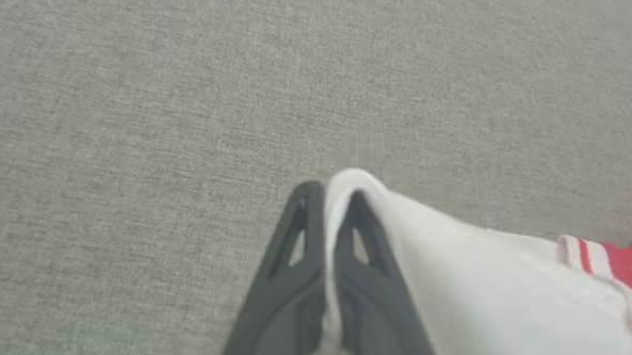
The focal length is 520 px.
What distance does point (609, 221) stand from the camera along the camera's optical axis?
22.8 centimetres

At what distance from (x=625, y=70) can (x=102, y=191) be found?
0.304 meters

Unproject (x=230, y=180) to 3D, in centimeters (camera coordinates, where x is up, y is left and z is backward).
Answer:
(-0.1, 3.2, -19.6)

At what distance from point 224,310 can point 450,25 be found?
208 mm

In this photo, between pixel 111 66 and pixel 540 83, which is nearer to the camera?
pixel 111 66

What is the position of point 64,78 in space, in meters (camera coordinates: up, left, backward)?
(0.039, 0.099, -0.208)

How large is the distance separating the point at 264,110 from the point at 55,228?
0.090 m

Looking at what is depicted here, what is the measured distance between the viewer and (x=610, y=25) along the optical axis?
0.351 m

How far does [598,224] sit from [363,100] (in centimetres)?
11.9

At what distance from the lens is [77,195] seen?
0.592ft

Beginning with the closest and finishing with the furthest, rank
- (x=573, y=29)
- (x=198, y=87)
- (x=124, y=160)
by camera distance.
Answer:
(x=124, y=160)
(x=198, y=87)
(x=573, y=29)

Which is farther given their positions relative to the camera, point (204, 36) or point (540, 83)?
point (540, 83)

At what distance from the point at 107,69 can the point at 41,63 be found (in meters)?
0.025

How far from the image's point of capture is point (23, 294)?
0.160m

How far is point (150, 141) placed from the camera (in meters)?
0.199

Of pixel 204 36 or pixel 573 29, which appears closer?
pixel 204 36

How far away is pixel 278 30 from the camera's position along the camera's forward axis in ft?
0.834

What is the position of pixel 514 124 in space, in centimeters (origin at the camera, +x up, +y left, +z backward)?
(2.6, -9.8, -25.1)

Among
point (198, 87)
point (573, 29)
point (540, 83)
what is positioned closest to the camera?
point (198, 87)

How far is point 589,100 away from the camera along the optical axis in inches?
10.99

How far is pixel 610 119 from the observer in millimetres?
273

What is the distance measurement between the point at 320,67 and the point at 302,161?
0.190ft

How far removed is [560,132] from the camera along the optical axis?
25.6cm
